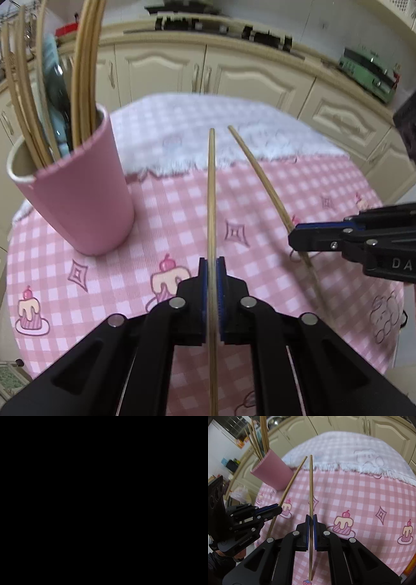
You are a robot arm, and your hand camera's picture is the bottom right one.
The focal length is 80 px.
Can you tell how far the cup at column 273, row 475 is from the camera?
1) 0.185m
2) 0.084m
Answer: 1)
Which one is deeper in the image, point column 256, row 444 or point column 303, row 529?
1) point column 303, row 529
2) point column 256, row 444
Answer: 2)
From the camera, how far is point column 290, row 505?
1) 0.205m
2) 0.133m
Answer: 1)
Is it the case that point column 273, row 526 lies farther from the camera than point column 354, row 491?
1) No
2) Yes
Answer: 2)
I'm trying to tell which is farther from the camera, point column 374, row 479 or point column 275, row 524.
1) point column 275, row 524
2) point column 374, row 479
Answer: 1)
